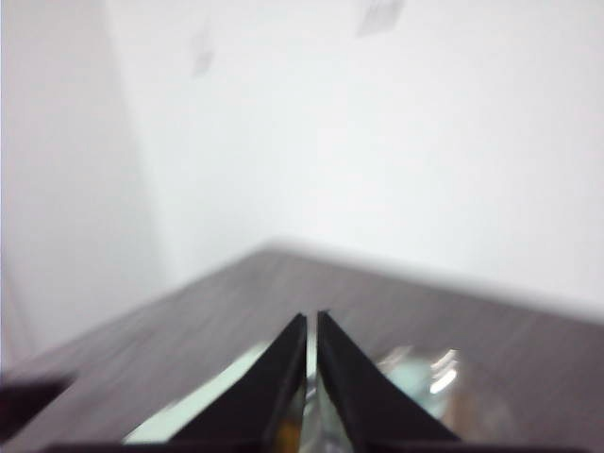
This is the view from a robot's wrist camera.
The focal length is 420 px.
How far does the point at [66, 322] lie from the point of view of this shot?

Around 57.3 in.

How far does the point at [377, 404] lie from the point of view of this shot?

Around 3.0 in.

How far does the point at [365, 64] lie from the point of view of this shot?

Around 29.6 in.

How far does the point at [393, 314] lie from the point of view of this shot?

Around 28.7 in.

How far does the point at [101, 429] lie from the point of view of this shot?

Around 22.6 in.

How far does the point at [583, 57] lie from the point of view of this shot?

Around 21.8 in.

